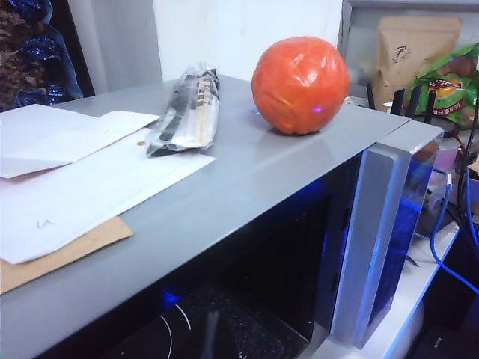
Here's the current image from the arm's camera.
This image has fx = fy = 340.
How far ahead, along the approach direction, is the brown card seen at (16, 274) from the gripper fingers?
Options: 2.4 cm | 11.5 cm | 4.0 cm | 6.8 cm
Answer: 4.0 cm
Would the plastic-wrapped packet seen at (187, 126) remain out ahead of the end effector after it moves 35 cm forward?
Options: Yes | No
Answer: No
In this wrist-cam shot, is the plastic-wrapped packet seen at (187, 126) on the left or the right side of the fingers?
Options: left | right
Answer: left
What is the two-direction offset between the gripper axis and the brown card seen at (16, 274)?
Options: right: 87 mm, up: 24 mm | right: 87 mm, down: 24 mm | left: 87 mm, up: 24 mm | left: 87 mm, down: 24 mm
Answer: left: 87 mm, down: 24 mm
